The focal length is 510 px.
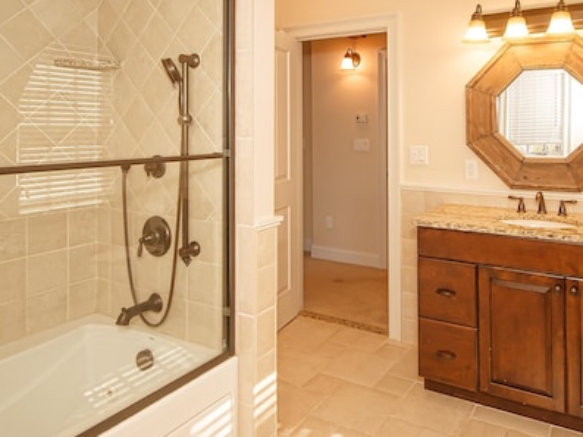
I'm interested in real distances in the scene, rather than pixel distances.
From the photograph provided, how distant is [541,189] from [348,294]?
2018 mm

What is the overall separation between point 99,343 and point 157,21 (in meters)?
1.35

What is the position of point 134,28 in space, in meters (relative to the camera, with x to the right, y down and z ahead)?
(-0.66, -0.81, 2.20)

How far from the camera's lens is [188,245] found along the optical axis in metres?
2.07

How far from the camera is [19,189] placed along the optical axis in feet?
7.01

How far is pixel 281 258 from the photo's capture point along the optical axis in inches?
144

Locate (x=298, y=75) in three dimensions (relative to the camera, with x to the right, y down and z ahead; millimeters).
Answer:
(59, -1054, 3722)

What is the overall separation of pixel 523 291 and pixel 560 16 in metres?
1.35

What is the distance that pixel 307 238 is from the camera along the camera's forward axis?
224 inches

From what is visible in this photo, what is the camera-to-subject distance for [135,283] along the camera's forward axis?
7.24ft

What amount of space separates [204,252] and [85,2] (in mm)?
1234

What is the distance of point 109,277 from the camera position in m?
2.30

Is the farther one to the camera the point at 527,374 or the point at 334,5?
the point at 334,5

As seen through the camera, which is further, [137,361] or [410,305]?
[410,305]

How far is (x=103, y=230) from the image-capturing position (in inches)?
92.0

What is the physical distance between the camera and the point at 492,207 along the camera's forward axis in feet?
9.31

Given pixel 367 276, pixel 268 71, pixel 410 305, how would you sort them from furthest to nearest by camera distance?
1. pixel 367 276
2. pixel 410 305
3. pixel 268 71

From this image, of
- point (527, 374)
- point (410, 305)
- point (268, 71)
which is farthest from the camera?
point (410, 305)

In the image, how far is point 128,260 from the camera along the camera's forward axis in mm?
2252

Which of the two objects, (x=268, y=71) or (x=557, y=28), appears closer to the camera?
(x=268, y=71)

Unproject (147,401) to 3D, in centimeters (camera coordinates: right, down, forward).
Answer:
(-45, 58, 168)

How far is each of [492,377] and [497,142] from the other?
128cm

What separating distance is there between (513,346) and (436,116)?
140cm
